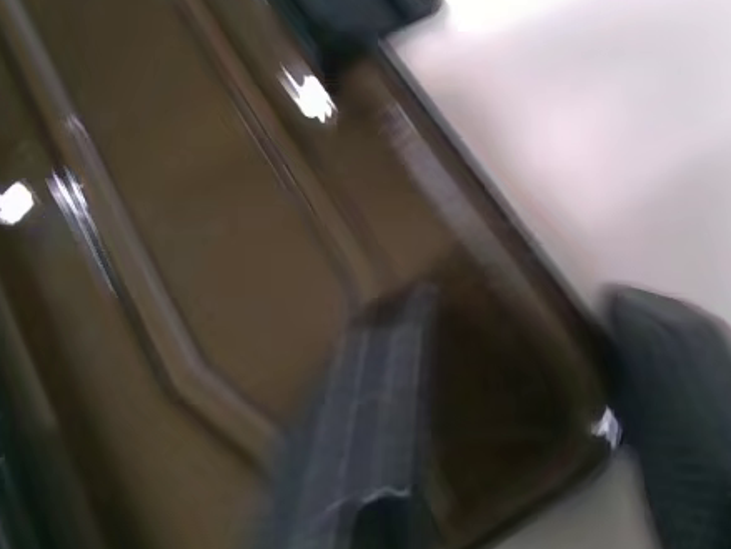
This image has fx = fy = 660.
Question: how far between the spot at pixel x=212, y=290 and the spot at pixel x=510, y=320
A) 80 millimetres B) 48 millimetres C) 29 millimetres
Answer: B

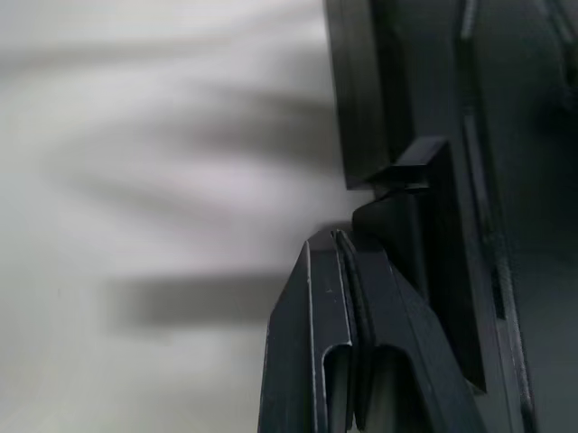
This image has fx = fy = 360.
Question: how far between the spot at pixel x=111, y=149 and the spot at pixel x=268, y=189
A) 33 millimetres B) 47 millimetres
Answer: B

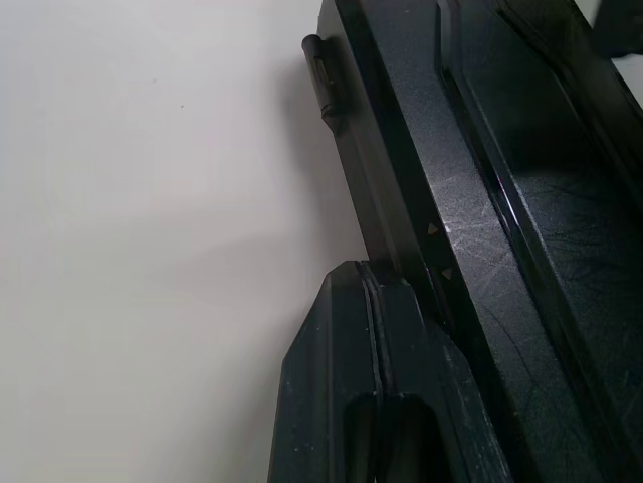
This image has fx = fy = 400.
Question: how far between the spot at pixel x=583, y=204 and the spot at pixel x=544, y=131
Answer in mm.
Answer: 20 millimetres.

